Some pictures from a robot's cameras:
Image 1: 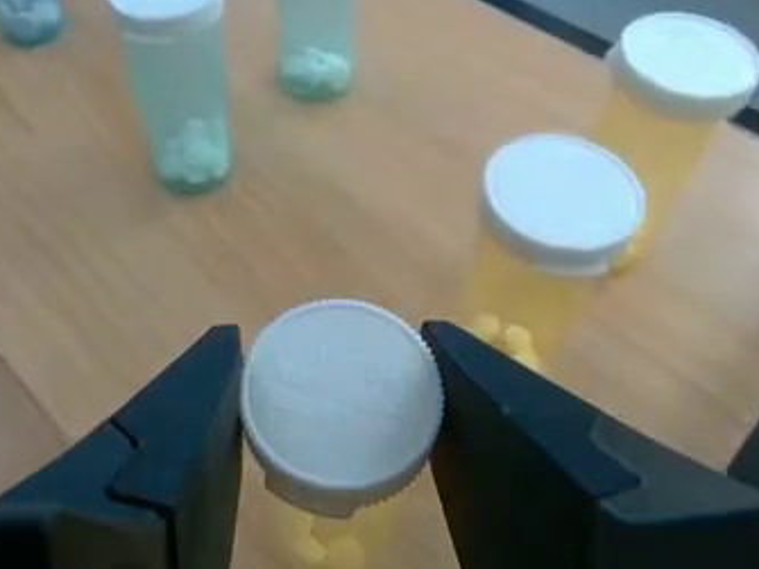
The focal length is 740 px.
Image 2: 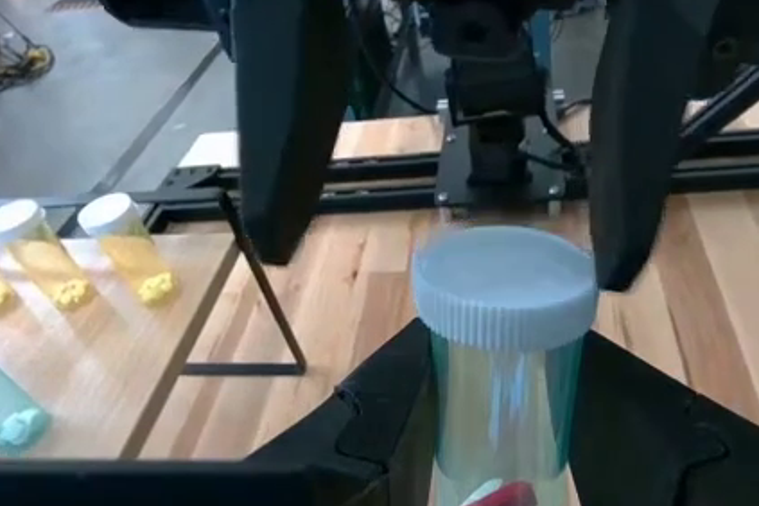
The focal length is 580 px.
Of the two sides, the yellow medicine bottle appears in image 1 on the right.
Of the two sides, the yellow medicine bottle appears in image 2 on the left.
